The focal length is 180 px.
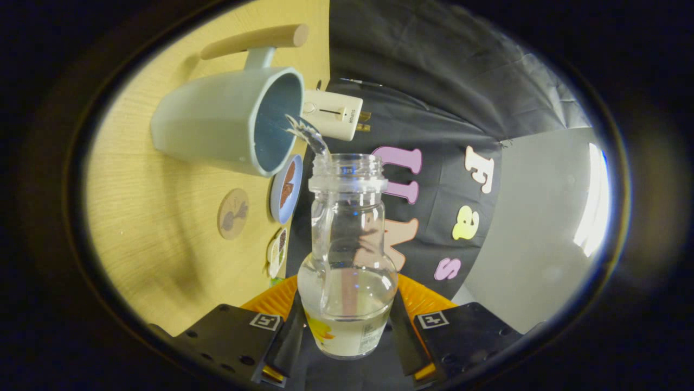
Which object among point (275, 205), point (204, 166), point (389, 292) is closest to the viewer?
point (389, 292)

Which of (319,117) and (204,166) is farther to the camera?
(319,117)

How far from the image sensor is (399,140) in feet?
2.934

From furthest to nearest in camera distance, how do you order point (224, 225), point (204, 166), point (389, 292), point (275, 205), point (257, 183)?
1. point (275, 205)
2. point (257, 183)
3. point (224, 225)
4. point (204, 166)
5. point (389, 292)

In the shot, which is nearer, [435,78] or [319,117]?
[319,117]

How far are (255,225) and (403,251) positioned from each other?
2.769ft

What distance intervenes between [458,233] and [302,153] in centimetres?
106.8

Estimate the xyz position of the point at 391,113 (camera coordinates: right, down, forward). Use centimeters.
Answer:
(22.8, -57.7, 87.0)

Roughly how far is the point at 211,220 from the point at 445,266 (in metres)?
1.289

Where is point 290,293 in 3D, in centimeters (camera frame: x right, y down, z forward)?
(-4.0, 7.0, 10.0)

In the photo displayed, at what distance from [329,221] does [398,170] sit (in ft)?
2.898

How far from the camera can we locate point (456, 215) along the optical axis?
0.993m

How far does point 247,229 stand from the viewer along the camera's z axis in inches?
11.65

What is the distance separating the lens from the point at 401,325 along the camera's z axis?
73 mm

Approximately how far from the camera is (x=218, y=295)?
7.29 inches

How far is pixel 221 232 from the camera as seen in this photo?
19.9 cm

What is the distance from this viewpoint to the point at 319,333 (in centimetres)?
9.1

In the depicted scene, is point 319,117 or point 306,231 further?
point 306,231

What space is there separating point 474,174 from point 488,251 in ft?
3.253

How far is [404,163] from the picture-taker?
2.986 ft

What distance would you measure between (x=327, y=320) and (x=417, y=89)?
43.30 inches

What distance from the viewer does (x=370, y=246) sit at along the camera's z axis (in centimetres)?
9.3

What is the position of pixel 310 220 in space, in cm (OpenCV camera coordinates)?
(-20.1, 10.5, 86.5)
